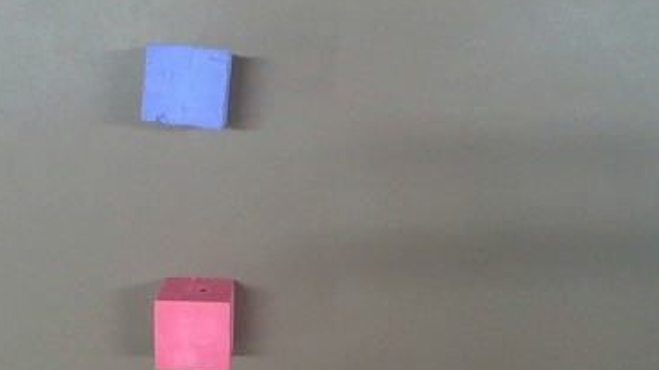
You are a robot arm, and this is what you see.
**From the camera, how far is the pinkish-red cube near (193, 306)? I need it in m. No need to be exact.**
0.54 meters

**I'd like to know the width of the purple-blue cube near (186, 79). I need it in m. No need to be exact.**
0.06 meters

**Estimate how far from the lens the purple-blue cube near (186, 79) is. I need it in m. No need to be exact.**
0.51 meters

